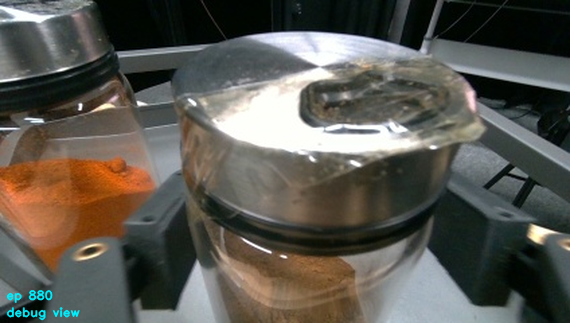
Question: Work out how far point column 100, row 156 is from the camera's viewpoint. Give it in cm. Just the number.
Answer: 13.4

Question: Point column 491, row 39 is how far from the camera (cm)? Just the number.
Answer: 204.4

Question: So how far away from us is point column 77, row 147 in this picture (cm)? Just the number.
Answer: 12.7

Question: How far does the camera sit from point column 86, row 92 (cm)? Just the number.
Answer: 12.0

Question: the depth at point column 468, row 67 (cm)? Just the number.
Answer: 210.8

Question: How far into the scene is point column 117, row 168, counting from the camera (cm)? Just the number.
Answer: 14.0

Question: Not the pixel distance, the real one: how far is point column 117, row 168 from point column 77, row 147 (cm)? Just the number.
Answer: 1.9

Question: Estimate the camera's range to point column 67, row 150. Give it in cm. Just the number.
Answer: 12.5

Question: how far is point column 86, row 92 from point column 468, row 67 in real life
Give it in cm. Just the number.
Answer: 252.7

